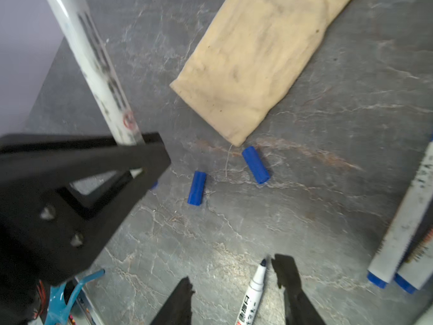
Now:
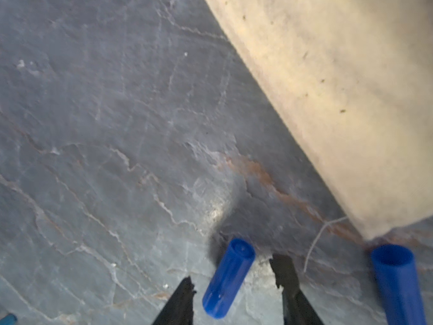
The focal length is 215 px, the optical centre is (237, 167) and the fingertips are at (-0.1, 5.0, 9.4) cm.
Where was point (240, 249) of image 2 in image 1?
[200, 173]
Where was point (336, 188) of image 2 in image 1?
[224, 135]
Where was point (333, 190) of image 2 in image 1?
[224, 136]
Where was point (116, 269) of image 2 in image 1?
[154, 212]
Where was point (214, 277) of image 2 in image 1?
[192, 189]
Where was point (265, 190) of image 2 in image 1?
[207, 149]
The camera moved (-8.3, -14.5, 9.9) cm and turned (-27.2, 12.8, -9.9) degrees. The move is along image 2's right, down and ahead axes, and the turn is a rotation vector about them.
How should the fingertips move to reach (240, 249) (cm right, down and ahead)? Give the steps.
Same point in image 1: (200, 173)
Lens distortion: small
Corrected for the turn = (200, 173) rotated by (27.2, -12.8, 9.9) degrees = (148, 47)
Parallax in y = 47 − 249 = -202 px
Pixels from centre = 47 − 167 = -120 px
Depth = (focal length × move down − pixels from centre × move ahead) / parallax = (215 × (-14.5) − (-120) × 9.9) / (-202) = (-3117.5 − (-1188)) / (-202) = -1929.5 / (-202) = 9.6 cm
Right of the camera ≈ 0.1 cm
Down from the camera ≈ 3.4 cm
From the fingertips = (right, down, depth) − fingertips = (0.1, 3.4, 9.6) − (-0.1, 5.0, 9.4) = (0.2, -1.6, 0.2) cm
Between the fingers? maybe
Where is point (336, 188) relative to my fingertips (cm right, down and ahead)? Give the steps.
Same point in image 1: (224, 135)
Lens distortion: small
Corrected for the turn = (224, 135) rotated by (27.2, -12.8, 9.9) degrees = (183, 1)
Parallax in y = 1 − 188 = -187 px
Pixels from centre = 1 − 167 = -166 px
Depth = (focal length × move down − pixels from centre × move ahead) / parallax = (215 × (-14.5) − (-166) × 9.9) / (-187) = (-3117.5 − (-1643.4)) / (-187) = -1474.1 / (-187) = 7.9 cm
Right of the camera = (x − centre x) × depth / focal length = (336 − 237) × 7.9 / 215 = 3.6 cm
Down from the camera = (y − centre y) × depth / focal length = (188 − 167) × 7.9 / 215 = 0.8 cm
From the fingertips = (right, down, depth) − fingertips = (3.6, 0.8, 7.9) − (-0.1, 5.0, 9.4) = (3.7, -4.2, -1.5) cm
Between the fingers? no
